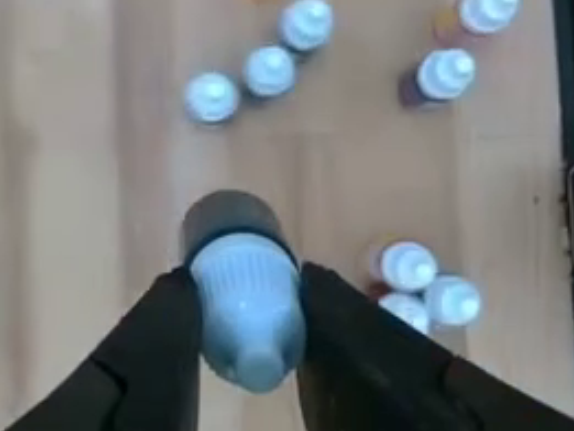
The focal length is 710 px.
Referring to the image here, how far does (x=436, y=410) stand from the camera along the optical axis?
0.07 m

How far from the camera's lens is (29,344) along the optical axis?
284 mm

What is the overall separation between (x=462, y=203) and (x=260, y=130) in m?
0.09

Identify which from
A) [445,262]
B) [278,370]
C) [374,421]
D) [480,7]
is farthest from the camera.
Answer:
[445,262]

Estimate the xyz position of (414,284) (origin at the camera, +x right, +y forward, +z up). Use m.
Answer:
(0.044, 0.269, -0.024)

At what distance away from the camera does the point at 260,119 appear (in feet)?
0.98

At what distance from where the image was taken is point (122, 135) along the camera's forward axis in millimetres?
290

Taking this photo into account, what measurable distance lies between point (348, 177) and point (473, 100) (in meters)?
0.06

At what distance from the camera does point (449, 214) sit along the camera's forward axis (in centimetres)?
31.2

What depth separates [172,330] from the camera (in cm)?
8.2

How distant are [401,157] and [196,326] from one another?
232 millimetres

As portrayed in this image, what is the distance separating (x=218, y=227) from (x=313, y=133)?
0.629ft

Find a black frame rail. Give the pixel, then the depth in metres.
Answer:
(566,71), 0.318 metres

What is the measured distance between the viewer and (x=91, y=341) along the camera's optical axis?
288 millimetres

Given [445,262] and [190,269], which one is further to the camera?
[445,262]

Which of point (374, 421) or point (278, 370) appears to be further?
point (278, 370)

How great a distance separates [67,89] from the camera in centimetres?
28.6

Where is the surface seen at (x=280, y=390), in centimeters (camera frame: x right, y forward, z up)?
(-0.4, 30.1, -7.1)
